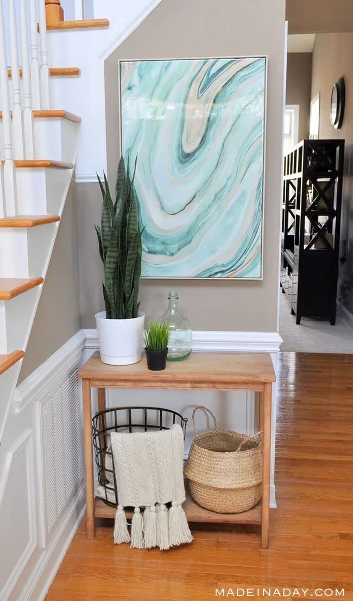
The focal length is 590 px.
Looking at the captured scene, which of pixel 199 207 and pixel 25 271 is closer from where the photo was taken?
pixel 25 271

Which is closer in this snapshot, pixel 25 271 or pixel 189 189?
pixel 25 271

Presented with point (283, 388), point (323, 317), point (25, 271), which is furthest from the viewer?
point (323, 317)

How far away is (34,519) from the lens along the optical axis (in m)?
1.79

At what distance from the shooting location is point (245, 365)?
6.95 feet

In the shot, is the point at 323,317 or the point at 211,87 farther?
the point at 323,317

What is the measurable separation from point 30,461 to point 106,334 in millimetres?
531

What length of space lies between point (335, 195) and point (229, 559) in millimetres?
4403

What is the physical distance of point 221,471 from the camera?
2127 mm

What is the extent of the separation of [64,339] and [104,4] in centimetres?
123

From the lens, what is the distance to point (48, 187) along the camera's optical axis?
1.87m

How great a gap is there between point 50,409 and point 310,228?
4.54m

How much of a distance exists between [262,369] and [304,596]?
73cm

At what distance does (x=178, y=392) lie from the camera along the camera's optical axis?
2.40 meters

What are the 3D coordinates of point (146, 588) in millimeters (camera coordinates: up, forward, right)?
(-933, 1895, -98)

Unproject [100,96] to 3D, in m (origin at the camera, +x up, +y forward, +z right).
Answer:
(0.76, 2.18, -0.28)

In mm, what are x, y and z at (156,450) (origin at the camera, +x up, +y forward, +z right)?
(-529, 2062, -70)

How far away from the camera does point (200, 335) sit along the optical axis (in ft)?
7.53

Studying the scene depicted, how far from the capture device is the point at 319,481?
2596mm

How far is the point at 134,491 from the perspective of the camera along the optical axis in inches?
81.7

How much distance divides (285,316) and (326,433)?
2.82 metres

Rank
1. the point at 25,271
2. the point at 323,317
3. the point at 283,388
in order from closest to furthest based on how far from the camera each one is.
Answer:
the point at 25,271, the point at 283,388, the point at 323,317

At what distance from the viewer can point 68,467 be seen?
7.07 feet
